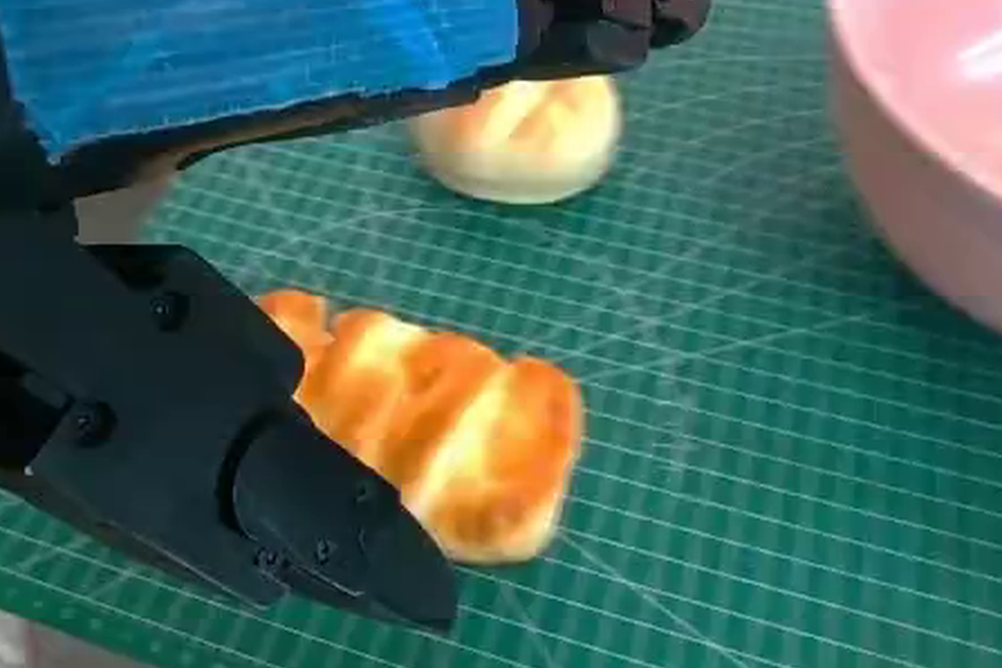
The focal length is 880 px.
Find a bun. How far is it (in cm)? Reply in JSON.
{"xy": [514, 140], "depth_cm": 30.5}
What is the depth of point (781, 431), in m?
0.270
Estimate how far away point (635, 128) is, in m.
0.358
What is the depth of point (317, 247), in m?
0.324
